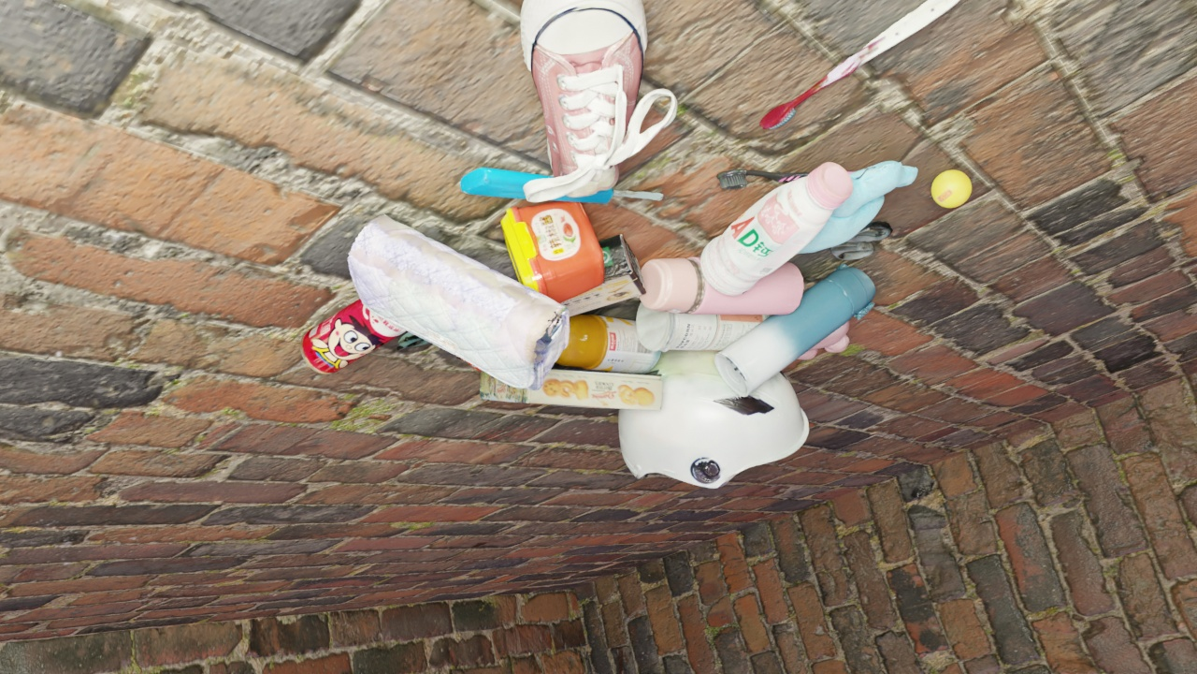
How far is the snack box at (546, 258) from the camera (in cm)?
80.8
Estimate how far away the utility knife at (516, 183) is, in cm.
77.7
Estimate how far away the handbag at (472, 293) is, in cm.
77.7
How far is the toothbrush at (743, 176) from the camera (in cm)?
85.4
